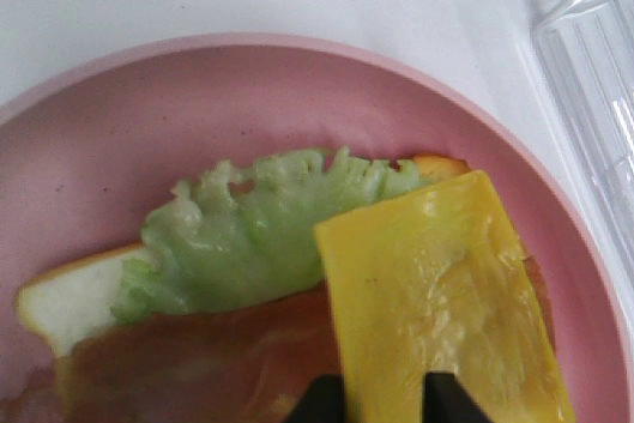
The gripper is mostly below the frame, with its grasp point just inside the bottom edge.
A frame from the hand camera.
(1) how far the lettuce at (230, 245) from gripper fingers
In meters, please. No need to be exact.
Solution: 0.06 m
